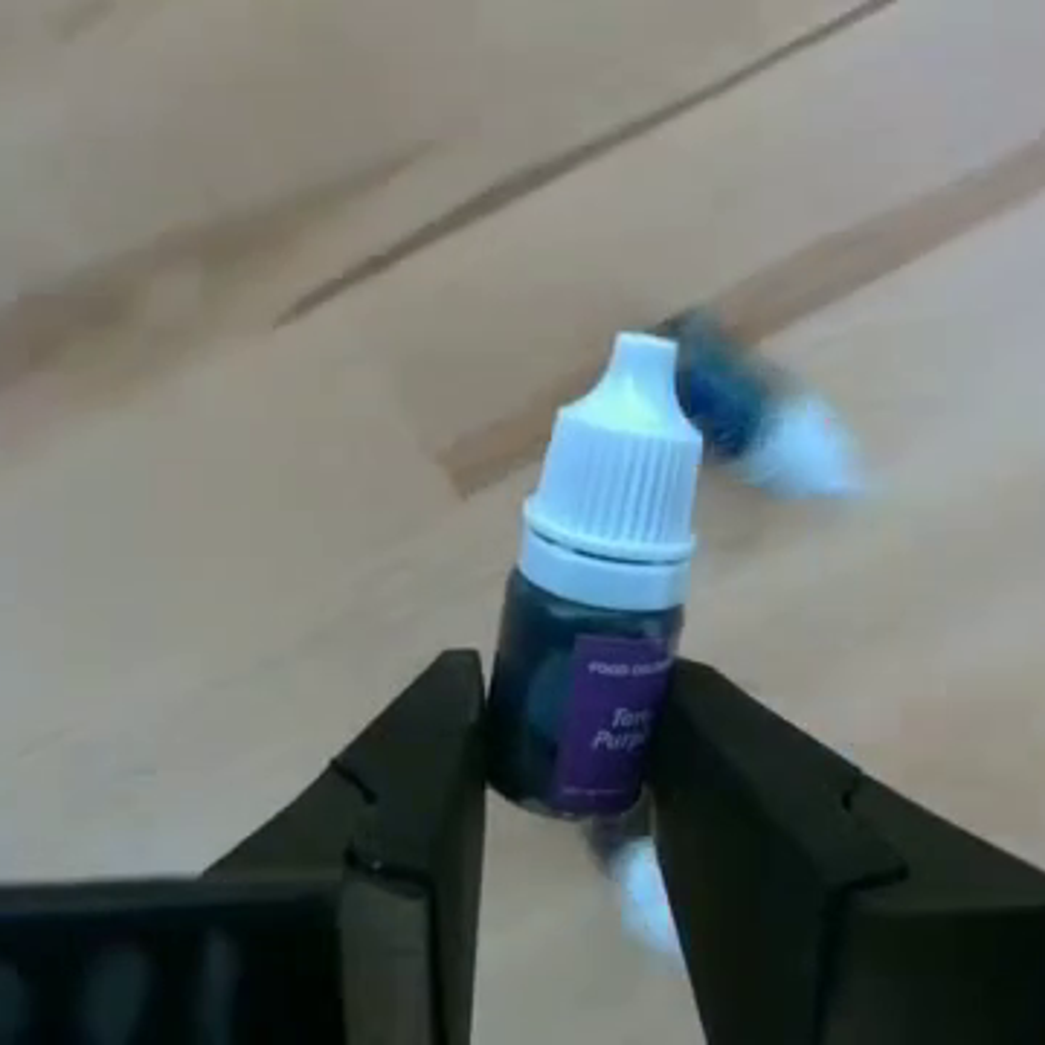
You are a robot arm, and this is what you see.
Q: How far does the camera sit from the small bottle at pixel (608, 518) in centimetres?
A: It's 9 cm away.
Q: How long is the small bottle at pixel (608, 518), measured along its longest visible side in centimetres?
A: around 5 cm
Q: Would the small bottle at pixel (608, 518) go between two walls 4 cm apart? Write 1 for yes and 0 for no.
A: 1
